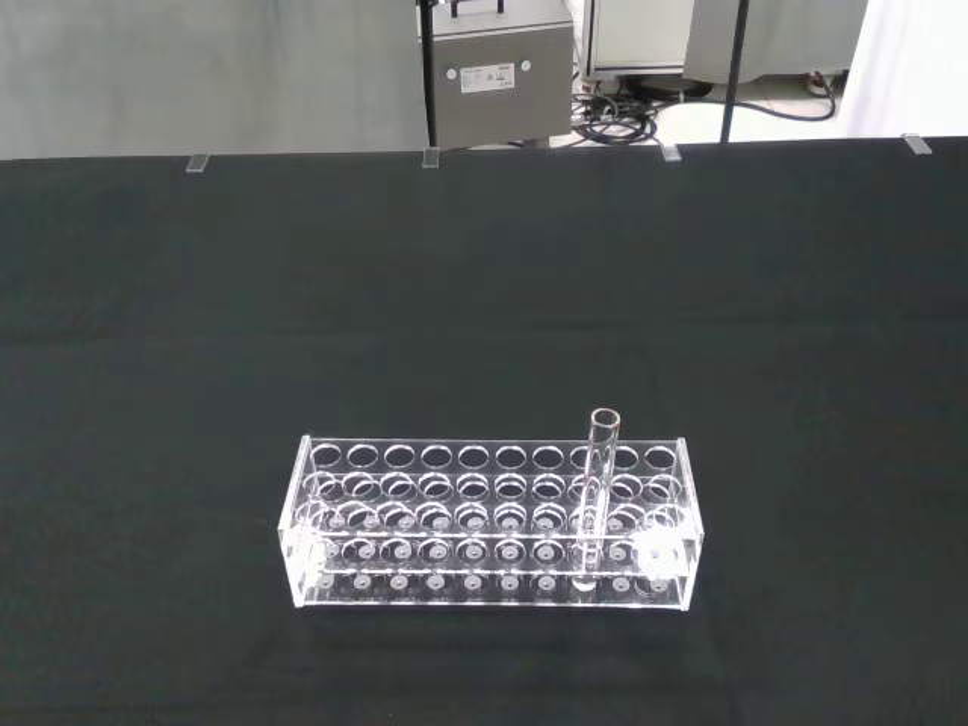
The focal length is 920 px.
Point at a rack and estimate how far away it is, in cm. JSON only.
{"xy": [493, 522], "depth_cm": 56.5}
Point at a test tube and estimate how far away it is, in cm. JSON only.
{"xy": [599, 484], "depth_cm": 53.9}
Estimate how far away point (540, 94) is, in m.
2.421
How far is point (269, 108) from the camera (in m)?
1.763
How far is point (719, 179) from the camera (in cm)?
101.2
